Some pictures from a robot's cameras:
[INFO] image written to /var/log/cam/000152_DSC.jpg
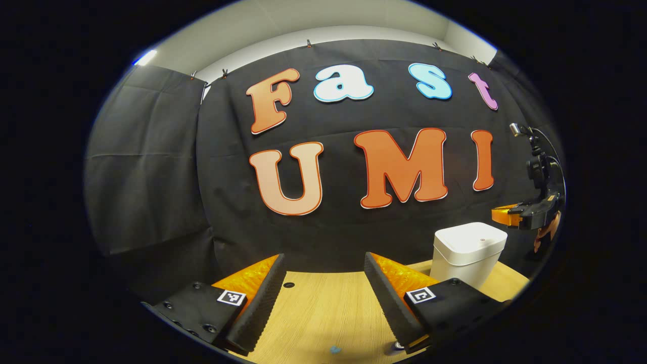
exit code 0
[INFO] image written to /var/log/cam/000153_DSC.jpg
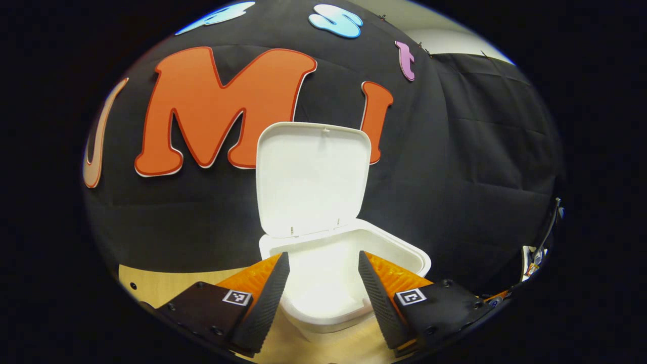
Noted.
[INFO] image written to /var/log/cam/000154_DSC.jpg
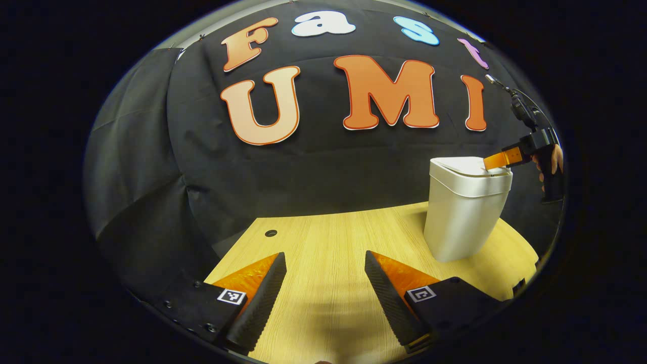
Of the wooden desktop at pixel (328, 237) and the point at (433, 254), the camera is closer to the point at (433, 254).
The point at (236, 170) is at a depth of 0.587 m.
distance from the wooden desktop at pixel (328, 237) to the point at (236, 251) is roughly 0.381 m
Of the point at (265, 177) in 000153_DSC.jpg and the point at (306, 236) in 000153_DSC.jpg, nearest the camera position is the point at (265, 177) in 000153_DSC.jpg.
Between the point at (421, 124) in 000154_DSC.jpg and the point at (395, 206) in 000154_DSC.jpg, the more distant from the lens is the point at (395, 206) in 000154_DSC.jpg.
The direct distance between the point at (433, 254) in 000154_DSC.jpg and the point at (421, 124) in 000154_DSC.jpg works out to 0.508 m.
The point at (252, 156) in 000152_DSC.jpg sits 0.601 m from the camera.
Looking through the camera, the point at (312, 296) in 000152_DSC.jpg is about 0.448 m away.
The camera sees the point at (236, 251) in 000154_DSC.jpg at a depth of 0.536 m.
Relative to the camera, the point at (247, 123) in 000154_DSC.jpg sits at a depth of 0.486 m.
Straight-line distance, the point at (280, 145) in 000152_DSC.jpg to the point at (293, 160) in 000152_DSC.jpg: 0.086 m.
